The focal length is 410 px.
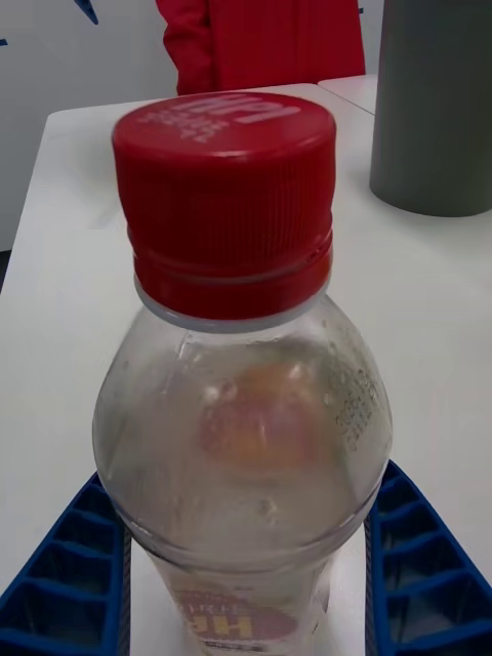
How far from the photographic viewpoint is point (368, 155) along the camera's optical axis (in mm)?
606

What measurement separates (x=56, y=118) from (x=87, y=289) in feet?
1.985

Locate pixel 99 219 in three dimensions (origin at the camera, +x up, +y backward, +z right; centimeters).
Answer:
(13.1, -47.4, -16.7)

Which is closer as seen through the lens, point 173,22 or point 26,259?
point 26,259

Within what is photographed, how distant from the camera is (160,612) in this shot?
185 millimetres

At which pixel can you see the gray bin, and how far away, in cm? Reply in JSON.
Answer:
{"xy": [436, 103], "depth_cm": 38.6}

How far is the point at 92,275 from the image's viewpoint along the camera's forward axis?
15.22 inches

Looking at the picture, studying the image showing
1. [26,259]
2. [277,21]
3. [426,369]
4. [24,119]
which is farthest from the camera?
[24,119]

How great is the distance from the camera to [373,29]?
60.31 inches

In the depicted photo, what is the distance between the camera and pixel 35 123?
1517 mm

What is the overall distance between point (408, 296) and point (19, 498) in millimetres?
327

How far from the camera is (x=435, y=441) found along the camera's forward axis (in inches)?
9.84

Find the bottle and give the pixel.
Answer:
(247,410)

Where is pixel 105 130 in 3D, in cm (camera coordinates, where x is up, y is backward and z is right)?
(37.2, -74.0, -25.3)

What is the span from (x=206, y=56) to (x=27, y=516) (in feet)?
3.413

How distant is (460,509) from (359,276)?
0.728 feet

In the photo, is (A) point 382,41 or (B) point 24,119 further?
(B) point 24,119

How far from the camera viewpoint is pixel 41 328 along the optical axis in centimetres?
32.7

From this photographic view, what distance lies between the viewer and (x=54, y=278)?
38.1 cm
